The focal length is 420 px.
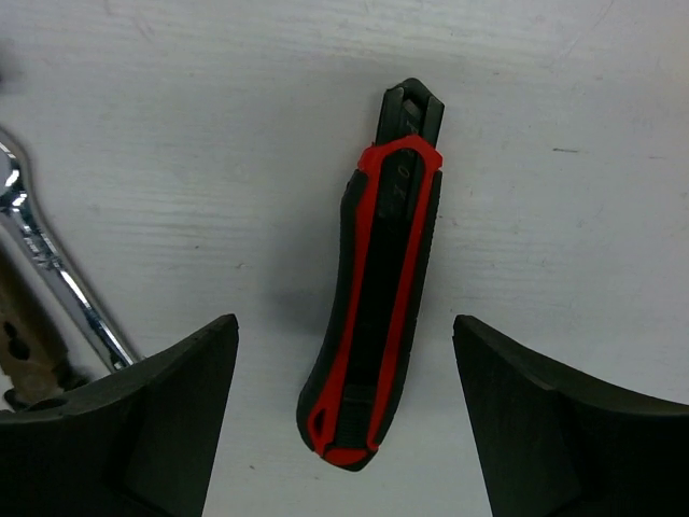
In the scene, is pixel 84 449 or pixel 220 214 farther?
pixel 220 214

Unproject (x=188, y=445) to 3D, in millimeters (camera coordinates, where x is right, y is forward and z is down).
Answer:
(-40, 105, 46)

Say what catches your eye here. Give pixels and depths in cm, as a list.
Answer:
- red-and-black cutter (381,312): 15.4 cm

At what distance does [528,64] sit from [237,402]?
0.174m

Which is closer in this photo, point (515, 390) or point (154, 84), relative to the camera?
point (515, 390)

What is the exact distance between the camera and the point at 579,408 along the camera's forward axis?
7.0 cm

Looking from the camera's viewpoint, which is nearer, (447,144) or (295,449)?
(447,144)

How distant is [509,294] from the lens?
171 mm

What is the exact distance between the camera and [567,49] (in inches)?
5.48

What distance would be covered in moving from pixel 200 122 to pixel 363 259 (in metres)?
0.073

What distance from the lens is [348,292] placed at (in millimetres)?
152

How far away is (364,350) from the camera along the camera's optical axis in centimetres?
16.0

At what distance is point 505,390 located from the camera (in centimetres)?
10.2

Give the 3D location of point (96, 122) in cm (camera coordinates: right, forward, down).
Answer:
(-8.6, 14.2, -4.7)

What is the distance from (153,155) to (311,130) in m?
0.056

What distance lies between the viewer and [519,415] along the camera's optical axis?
0.094 meters

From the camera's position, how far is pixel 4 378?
0.176 metres

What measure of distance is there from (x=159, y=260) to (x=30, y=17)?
0.280 feet
